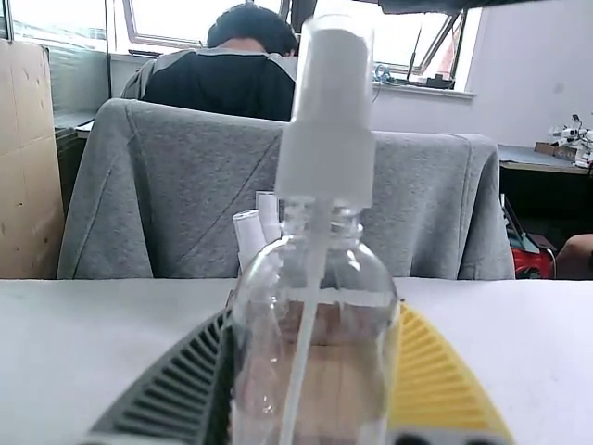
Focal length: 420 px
Measured from the camera, the surface at column 454, row 110 sits behind the surface at column 497, row 157 by 1596 mm.
In this photo, of the surface at column 224, row 217 and the surface at column 69, row 20, the one closer to the camera is the surface at column 224, row 217.
As the crow flies, the surface at column 224, row 217 to the surface at column 353, row 336 is 367 mm.
In the real scene, the surface at column 198, row 26 and the surface at column 497, row 157 are separated by 1631 mm, point to point.
